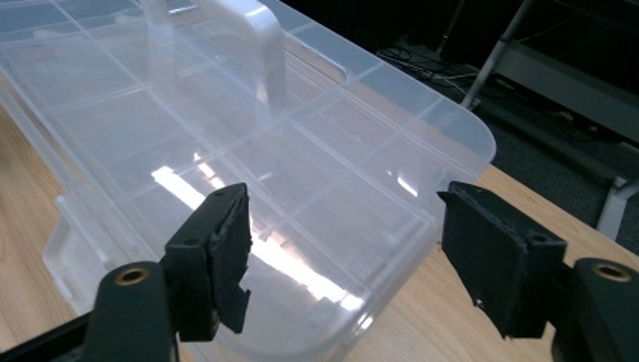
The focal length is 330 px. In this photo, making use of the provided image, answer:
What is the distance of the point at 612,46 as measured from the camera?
1.402 metres

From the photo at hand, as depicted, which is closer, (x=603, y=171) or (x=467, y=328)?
(x=467, y=328)

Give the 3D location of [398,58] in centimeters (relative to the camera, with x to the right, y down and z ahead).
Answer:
(46.8, -72.0, 191.5)

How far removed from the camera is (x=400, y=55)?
6.388 feet

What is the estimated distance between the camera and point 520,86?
1.767 m

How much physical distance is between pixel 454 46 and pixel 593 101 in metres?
0.819

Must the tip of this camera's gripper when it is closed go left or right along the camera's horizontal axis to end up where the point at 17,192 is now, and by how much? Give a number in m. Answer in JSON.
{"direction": "left", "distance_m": 0.296}

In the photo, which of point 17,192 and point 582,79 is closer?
point 17,192

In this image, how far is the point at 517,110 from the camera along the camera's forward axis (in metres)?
1.757

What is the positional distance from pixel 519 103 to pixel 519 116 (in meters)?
0.138

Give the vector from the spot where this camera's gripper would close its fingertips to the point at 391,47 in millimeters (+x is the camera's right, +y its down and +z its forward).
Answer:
(431, -819, 1877)

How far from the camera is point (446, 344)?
0.280 metres

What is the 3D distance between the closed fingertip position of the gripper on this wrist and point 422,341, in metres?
0.226

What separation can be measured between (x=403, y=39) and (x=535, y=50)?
852 millimetres

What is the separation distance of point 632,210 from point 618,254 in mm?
1427

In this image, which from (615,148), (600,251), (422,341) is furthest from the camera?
(615,148)

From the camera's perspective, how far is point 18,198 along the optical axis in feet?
1.004

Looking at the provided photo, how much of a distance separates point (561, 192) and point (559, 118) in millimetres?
581

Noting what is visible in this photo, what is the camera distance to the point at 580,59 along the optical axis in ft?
4.859

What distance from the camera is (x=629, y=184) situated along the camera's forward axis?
4.421ft

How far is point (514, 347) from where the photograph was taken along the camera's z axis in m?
0.287

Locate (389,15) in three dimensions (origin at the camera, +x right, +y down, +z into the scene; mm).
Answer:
(391, -912, 1801)

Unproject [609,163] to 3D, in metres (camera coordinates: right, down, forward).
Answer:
(1.409, -0.084, 1.576)

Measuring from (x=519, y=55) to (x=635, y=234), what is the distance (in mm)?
862

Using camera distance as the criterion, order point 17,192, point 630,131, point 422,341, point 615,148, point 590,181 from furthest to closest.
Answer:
point 615,148, point 590,181, point 630,131, point 17,192, point 422,341

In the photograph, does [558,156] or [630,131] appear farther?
[558,156]

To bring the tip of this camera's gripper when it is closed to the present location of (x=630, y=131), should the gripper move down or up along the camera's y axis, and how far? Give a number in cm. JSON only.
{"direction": "up", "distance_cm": 20.0}
